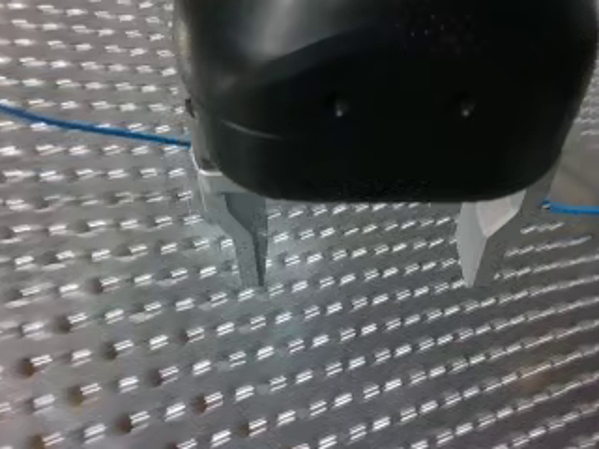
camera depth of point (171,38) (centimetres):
34.1
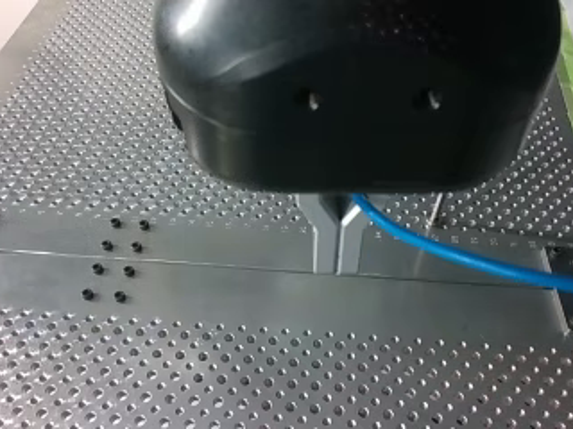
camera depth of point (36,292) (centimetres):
52.0
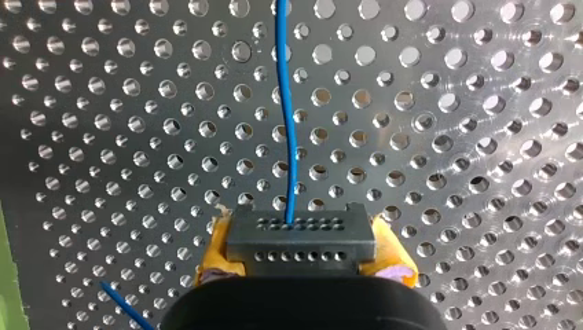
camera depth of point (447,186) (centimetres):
21.2
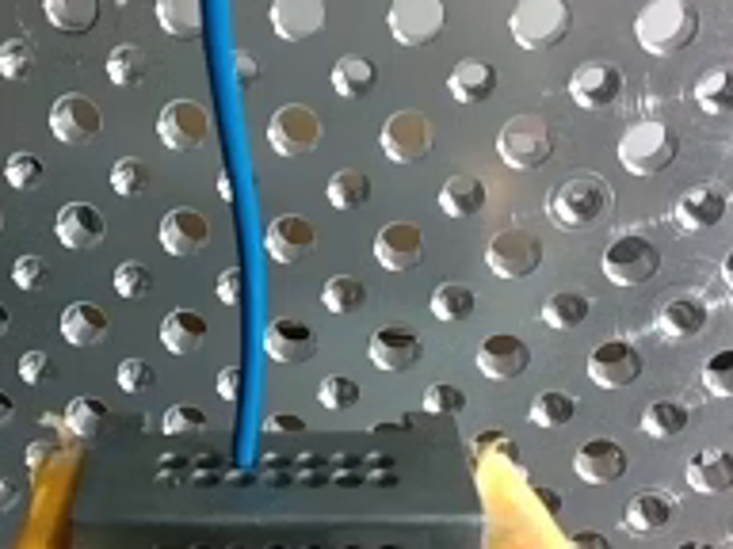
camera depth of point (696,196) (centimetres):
20.6
